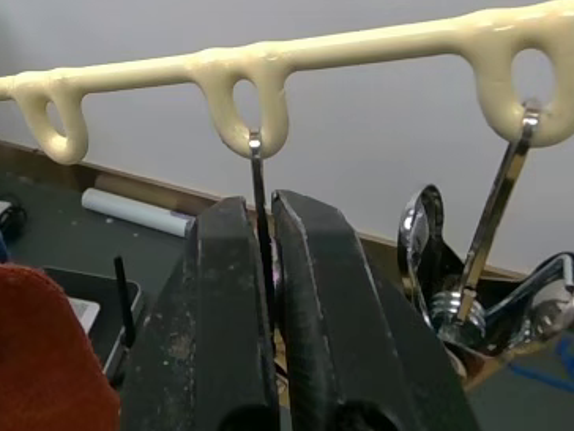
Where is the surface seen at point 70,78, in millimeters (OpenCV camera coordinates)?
(-44, -28, 119)

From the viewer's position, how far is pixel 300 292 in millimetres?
76

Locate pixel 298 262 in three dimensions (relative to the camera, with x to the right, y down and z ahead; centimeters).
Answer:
(0.1, 0.6, 8.1)

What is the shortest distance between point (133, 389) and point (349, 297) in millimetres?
26

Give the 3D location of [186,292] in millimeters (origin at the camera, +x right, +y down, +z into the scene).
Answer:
(-12, 9, 74)

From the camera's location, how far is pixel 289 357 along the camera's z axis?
76 millimetres

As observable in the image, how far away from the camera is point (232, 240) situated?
0.081 m

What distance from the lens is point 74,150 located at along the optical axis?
12.9cm

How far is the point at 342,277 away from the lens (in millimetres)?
76

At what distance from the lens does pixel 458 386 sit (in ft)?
0.225

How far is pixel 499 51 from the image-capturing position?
0.101 meters

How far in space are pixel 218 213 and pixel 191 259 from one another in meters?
0.012

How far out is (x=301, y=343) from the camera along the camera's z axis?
7.2cm

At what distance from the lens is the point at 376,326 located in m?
0.071
